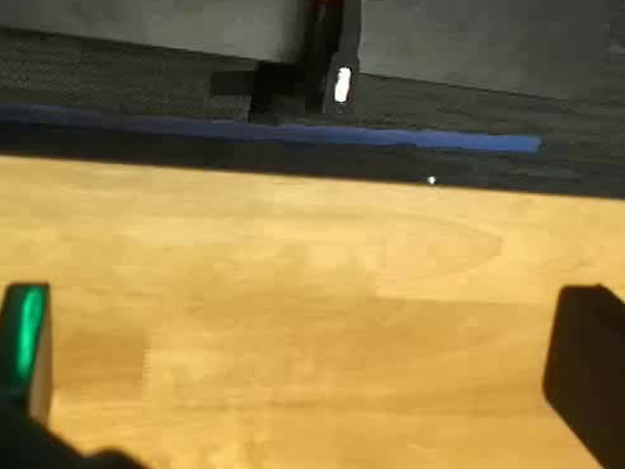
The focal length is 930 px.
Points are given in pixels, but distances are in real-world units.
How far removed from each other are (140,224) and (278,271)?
92 millimetres

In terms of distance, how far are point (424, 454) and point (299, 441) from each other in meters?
0.087

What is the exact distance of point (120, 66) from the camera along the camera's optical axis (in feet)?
4.460

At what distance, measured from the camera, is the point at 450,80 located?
60.1 cm

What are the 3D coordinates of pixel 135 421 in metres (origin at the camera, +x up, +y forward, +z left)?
(-0.115, 0.563, 0.108)

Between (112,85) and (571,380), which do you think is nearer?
(571,380)

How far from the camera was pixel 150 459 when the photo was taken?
0.570 meters

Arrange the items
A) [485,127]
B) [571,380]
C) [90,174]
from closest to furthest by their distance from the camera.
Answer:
1. [571,380]
2. [90,174]
3. [485,127]

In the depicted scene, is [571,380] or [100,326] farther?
[100,326]

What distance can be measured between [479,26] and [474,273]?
0.156 m

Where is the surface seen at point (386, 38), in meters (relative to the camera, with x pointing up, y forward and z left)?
(0.118, 0.581, -0.043)

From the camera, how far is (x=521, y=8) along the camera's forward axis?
60.9 cm

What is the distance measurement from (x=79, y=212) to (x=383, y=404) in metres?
0.233

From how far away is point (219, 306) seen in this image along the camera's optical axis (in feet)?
1.877

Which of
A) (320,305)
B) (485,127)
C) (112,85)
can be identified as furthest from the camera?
(485,127)

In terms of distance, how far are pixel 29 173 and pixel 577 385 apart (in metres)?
0.416

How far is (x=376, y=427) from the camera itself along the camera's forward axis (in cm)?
62.1

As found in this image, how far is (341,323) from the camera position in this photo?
60.2 cm

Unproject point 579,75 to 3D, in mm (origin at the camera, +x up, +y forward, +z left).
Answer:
(100, 630, -164)

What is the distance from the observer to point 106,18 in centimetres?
52.0

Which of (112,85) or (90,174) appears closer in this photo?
(90,174)

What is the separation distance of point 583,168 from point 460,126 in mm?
230

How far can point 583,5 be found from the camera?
623 mm
